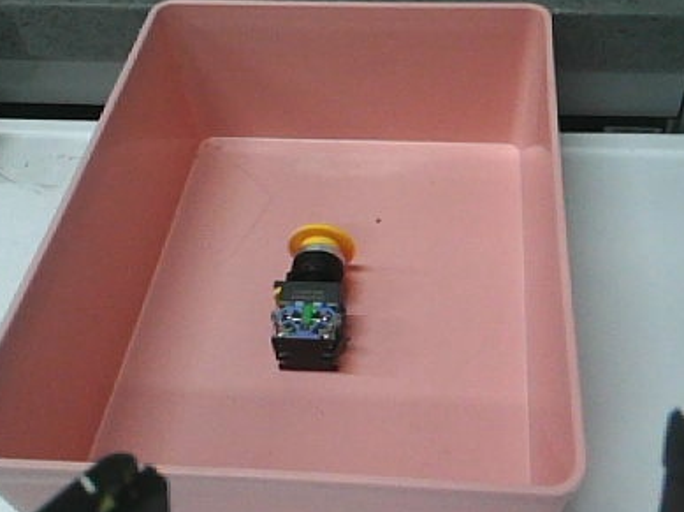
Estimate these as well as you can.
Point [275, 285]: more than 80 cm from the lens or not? no
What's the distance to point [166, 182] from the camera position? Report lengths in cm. Relative to the camera, point [166, 182] sits at a depth of 53.6 cm.
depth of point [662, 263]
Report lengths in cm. The camera sees point [662, 263] at a depth of 49.9 cm.
